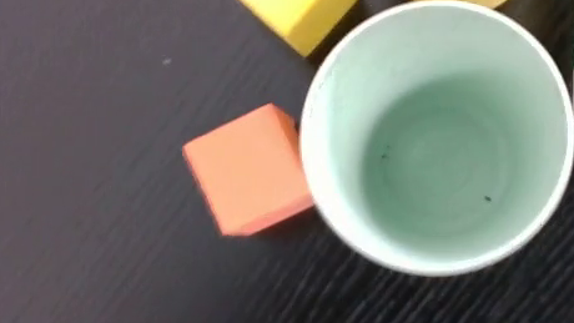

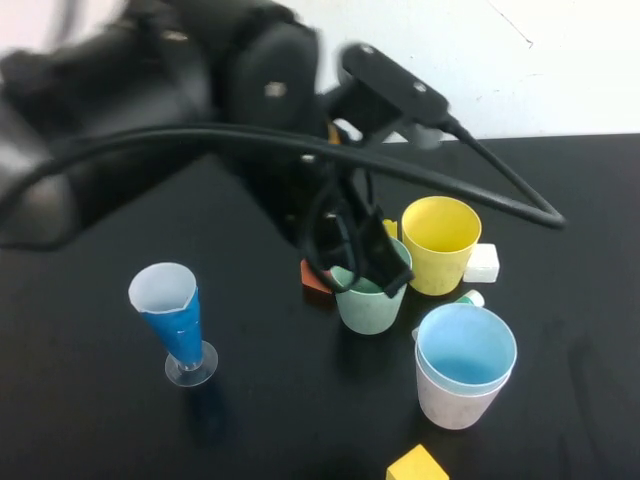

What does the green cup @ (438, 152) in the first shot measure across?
approx. 2.8 in
